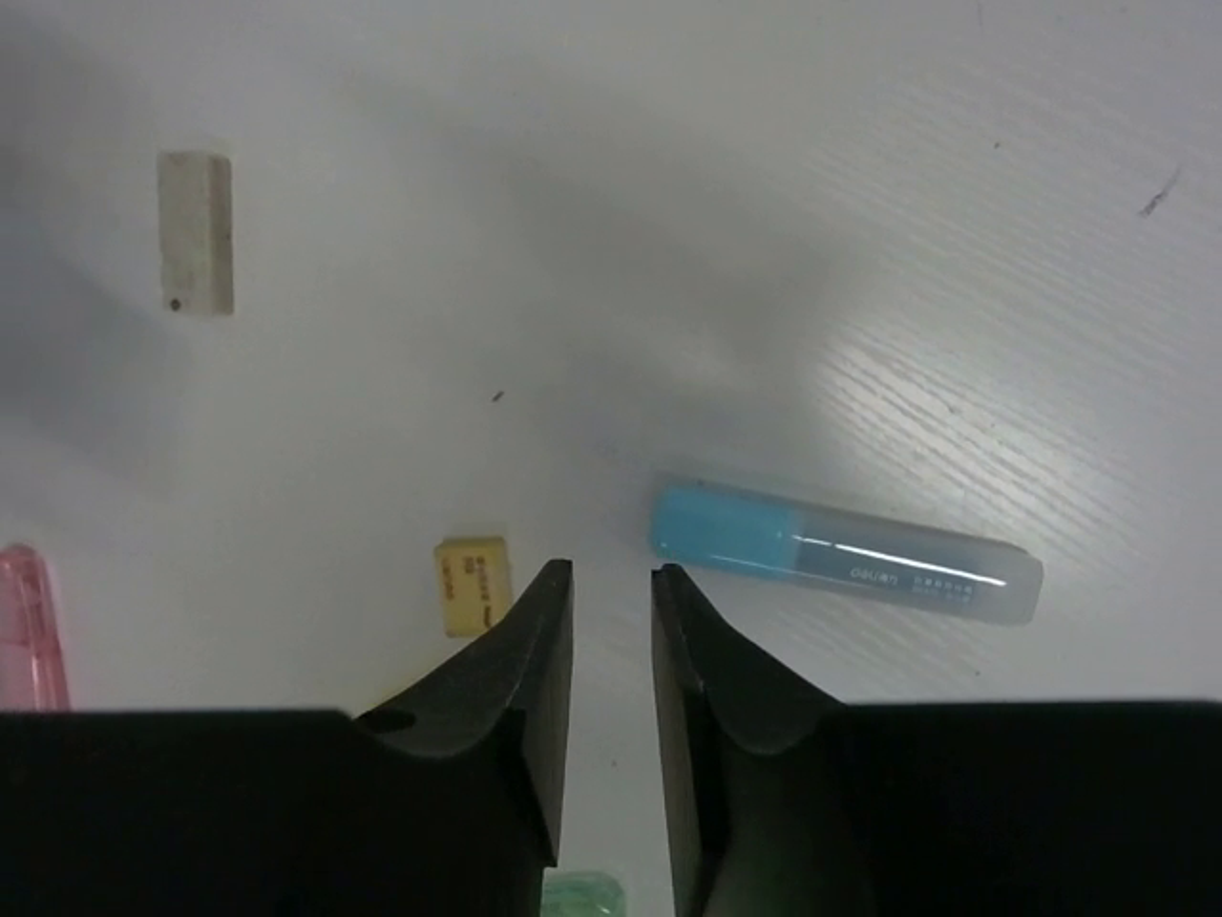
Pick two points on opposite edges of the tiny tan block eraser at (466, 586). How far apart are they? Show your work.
True size ≈ 2.4 cm
Edges: (440, 590), (510, 581)
Size in pixels = √((510 − 440)² + (590 − 581)²) = 71 px
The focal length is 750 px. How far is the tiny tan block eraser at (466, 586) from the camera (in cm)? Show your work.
Depth = focal length × true size / size in pixels = 750 × 2.4 / 71 = 25.4 cm
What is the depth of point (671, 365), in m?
0.240
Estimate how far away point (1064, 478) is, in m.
0.223
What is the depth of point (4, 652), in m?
0.308
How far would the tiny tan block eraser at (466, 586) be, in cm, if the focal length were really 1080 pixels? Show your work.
Depth = focal length × true size / size in pixels = 1080 × 2.4 / 71 = 36.5 cm
